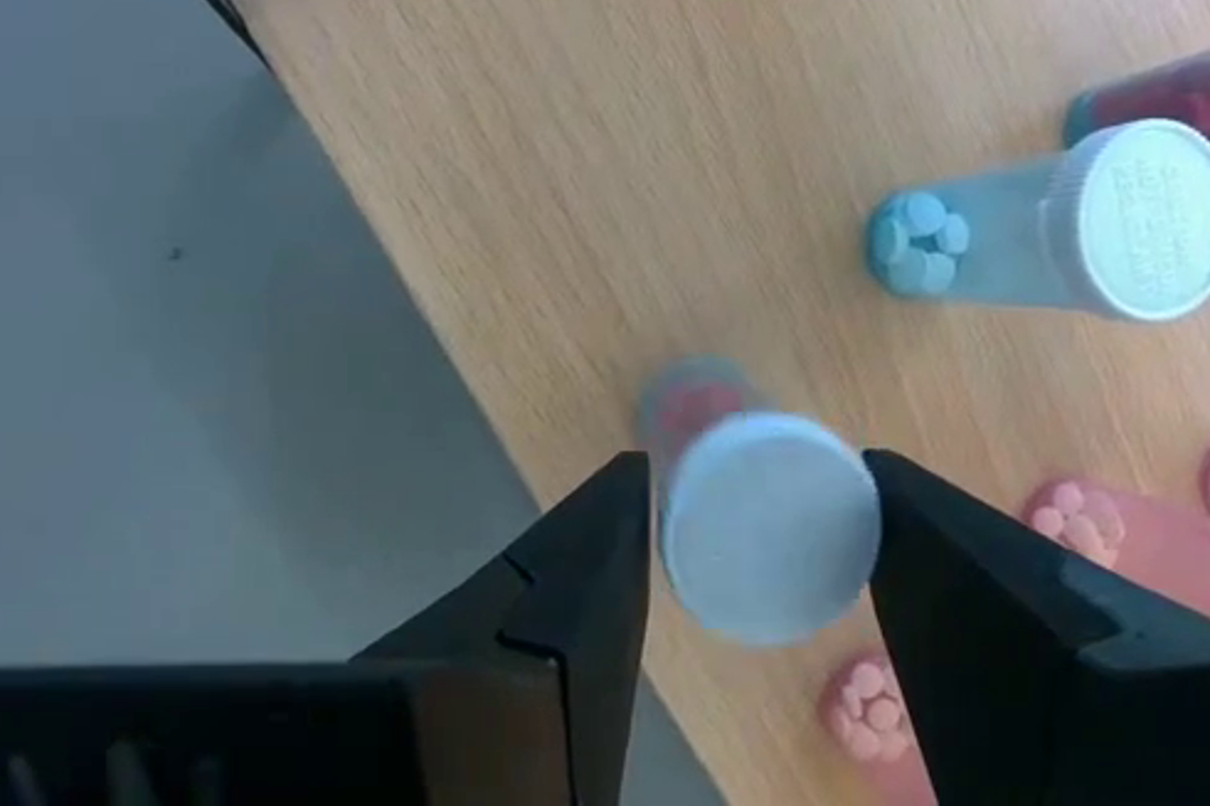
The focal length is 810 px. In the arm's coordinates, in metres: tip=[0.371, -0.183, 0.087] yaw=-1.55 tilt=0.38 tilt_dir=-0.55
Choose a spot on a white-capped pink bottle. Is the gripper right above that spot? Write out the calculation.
White-capped pink bottle: at (762, 523)
Spot straight below the gripper: (776, 497)
Offset right in the image ≈ -0.008 m
Offset up in the image ≈ 0.001 m
Image right, in the arm's axes = (cos(yaw), sin(yaw)) = (cos(-1.55), sin(-1.55)) = (0.021, -1.000)
Image up, in the arm's axes = (-sin(yaw), cos(yaw)) = (1.000, 0.021)
Move = offset right · image right + offset up · image up = -0.008 · (0.021, -1.000) + 0.001 · (1.000, 0.021) = (0.001, 0.008) m
Goal = tip + move = (0.371, -0.183) + (0.001, 0.008) = (0.372, -0.175) m
Distance to move = √(0.001² + 0.008²) = 0.008 m
Lined up (within 0.02 m)? 0.008 < 0.02, so yes
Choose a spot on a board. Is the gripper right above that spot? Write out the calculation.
Board: at (531, 213)
Spot straight below the gripper: (776, 497)
Offset right in the image ≈ -0.032 m
Offset up in the image ≈ 0.044 m
Image right, in the arm's axes = (cos(yaw), sin(yaw)) = (cos(-1.55), sin(-1.55)) = (0.021, -1.000)
Image up, in the arm's axes = (-sin(yaw), cos(yaw)) = (1.000, 0.021)
Move = offset right · image right + offset up · image up = -0.032 · (0.021, -1.000) + 0.044 · (1.000, 0.021) = (0.043, 0.033) m
Goal = tip + move = (0.371, -0.183) + (0.043, 0.033) = (0.414, -0.150) m
Distance to move = √(0.043² + 0.033²) = 0.054 m
Lined up (within 0.02 m)? 0.054 ≥ 0.02, so no
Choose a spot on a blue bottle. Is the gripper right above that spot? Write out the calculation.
Blue bottle: at (1073, 230)
Spot straight below the gripper: (776, 497)
Offset right in the image ≈ 0.035 m
Offset up in the image ≈ 0.035 m
Image right, in the arm's axes = (cos(yaw), sin(yaw)) = (cos(-1.55), sin(-1.55)) = (0.021, -1.000)
Image up, in the arm's axes = (-sin(yaw), cos(yaw)) = (1.000, 0.021)
Move = offset right · image right + offset up · image up = 0.035 · (0.021, -1.000) + 0.035 · (1.000, 0.021) = (0.036, -0.034) m
Goal = tip + move = (0.371, -0.183) + (0.036, -0.034) = (0.407, -0.217) m
Distance to move = √(0.036² + (-0.034)²) = 0.050 m
Lined up (within 0.02 m)? 0.050 ≥ 0.02, so no
